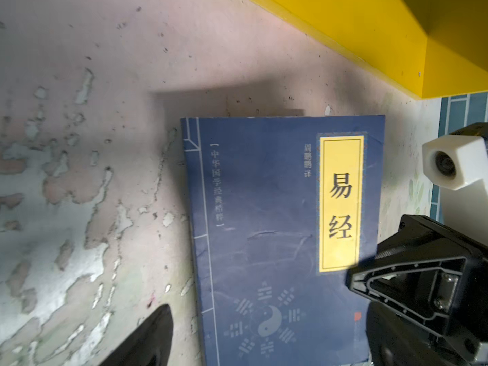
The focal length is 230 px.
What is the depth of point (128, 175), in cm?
12.8
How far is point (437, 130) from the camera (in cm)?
60.9
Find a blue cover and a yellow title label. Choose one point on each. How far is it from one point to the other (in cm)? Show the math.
Blue cover: at (282, 314), depth ≈ 15.4 cm
Yellow title label: at (342, 150), depth ≈ 14.1 cm
Offset in the image plane ≈ 10.7 cm
Depth offset = 15.4 − 14.1 = 1.3 cm
Distance = √(offset in the image plane² + depth offset²) = √(10.7² + 1.3²) = 10.8 cm
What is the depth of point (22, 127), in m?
0.098
